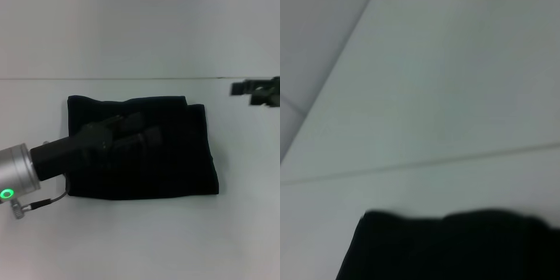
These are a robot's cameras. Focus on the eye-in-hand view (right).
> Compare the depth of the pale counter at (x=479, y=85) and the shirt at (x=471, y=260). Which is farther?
The pale counter, I'd say.
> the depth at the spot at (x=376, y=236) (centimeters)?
51.2 cm, roughly.
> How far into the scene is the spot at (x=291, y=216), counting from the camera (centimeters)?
Its depth is about 69.7 cm.
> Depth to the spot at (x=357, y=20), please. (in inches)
About 41.2 in from the camera.
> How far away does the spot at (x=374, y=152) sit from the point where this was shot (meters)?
I'd estimate 0.633 m.
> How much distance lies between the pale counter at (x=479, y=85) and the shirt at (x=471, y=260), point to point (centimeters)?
approx 24.1 cm
